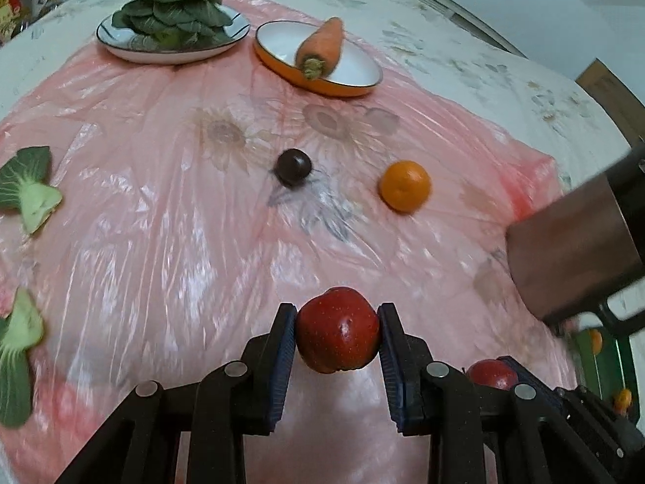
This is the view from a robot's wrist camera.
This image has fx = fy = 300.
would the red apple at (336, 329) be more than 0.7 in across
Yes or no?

yes

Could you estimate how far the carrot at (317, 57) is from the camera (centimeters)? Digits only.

27

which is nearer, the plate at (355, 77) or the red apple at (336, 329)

red apple

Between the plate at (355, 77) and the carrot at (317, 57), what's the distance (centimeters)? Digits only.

8

